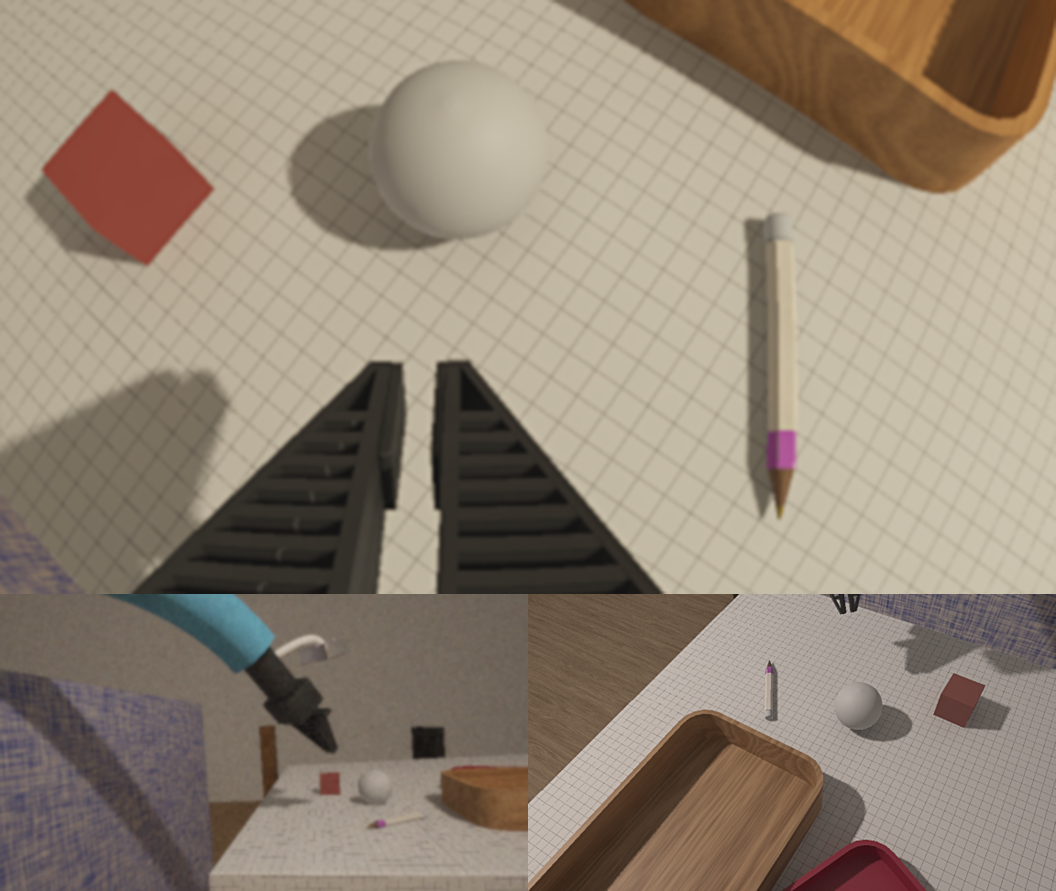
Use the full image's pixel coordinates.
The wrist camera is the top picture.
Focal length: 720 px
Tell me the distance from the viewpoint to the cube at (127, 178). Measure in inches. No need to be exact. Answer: It's 8 in away.
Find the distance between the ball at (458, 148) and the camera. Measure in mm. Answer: Estimated at 197 mm.
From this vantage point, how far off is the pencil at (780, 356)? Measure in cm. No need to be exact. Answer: The pencil at (780, 356) sits about 22 cm away.
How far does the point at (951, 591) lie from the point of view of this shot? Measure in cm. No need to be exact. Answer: The point at (951, 591) sits about 21 cm away.
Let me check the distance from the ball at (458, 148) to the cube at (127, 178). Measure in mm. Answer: About 114 mm.
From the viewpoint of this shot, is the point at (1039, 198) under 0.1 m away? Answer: nope
